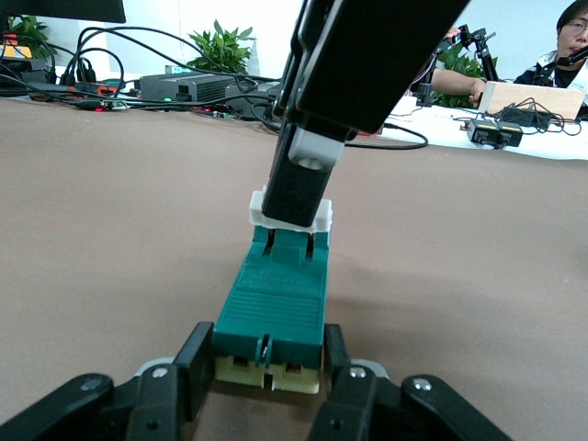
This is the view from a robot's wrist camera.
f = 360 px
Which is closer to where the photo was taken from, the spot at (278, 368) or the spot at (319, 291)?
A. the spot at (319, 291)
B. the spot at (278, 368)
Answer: B
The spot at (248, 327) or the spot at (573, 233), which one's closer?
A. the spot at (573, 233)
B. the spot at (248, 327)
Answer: B
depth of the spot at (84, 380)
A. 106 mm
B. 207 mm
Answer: A
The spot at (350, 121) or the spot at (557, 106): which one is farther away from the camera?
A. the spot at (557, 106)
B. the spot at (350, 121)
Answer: A
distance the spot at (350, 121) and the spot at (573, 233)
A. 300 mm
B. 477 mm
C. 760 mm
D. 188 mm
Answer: A
